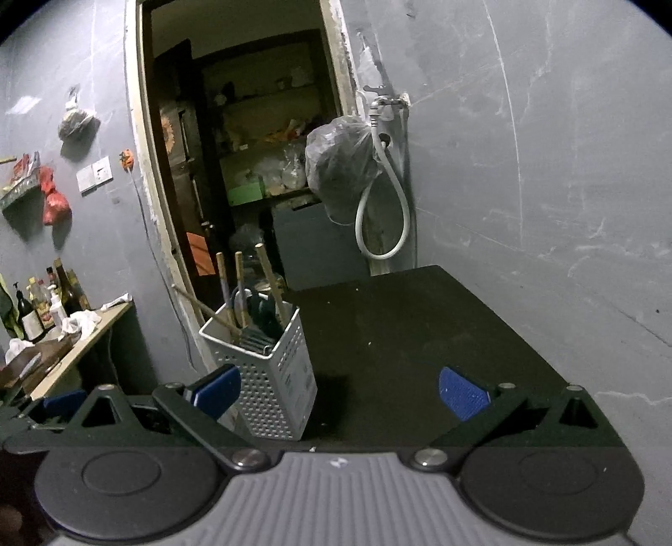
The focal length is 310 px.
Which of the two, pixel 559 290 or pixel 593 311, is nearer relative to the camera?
pixel 593 311

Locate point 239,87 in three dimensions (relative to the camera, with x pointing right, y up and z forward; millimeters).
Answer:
(-759, 1550, 1879)

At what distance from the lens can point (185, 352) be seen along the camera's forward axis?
1.166 metres

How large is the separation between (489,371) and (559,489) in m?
0.446

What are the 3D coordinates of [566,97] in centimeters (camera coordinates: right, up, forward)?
(26.9, 23.3, 24.0)

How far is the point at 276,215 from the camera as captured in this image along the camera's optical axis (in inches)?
55.26

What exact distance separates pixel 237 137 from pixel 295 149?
0.454 meters

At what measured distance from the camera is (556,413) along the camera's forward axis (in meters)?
0.064

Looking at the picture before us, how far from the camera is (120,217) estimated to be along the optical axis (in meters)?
0.931

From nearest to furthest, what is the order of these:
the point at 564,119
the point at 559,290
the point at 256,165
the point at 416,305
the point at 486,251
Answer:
the point at 564,119, the point at 559,290, the point at 486,251, the point at 416,305, the point at 256,165

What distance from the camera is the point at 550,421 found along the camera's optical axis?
61 millimetres

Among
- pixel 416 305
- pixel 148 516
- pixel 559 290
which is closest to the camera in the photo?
pixel 148 516

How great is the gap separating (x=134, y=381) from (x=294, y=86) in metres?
2.137

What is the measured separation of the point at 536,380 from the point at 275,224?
1.282 meters

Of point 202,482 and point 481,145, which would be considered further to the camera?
point 481,145

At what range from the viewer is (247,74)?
72.72 inches

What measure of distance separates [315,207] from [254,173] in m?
1.062

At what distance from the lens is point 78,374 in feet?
2.593

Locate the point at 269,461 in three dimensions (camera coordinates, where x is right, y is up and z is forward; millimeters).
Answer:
(-14, -33, 54)

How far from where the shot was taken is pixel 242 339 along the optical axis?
33.0cm

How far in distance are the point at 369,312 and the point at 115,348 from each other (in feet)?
3.832

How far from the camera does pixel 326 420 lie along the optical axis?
41.0 cm

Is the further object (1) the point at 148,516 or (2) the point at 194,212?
(2) the point at 194,212
